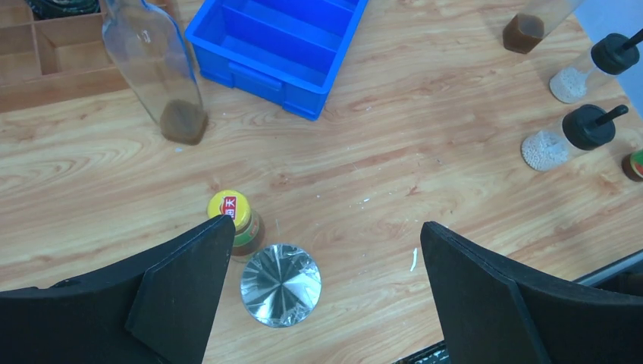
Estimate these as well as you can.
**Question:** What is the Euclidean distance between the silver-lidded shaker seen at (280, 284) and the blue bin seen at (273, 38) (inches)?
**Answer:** 14.6 in

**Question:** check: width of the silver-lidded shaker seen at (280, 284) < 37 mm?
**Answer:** No

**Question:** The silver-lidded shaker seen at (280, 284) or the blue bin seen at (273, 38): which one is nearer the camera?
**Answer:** The silver-lidded shaker

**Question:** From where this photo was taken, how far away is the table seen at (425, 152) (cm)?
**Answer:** 51.6 cm

